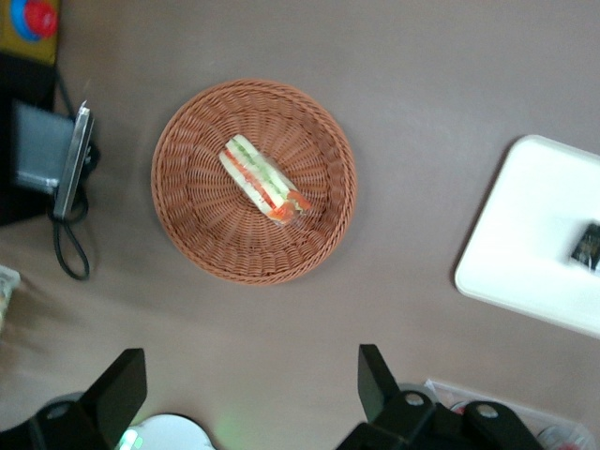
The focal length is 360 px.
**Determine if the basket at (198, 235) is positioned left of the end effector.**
Yes

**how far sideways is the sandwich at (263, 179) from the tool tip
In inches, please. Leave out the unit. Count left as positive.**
+1.4

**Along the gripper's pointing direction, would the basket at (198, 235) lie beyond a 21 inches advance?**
No

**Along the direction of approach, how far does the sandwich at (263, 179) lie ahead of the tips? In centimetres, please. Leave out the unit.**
31.8

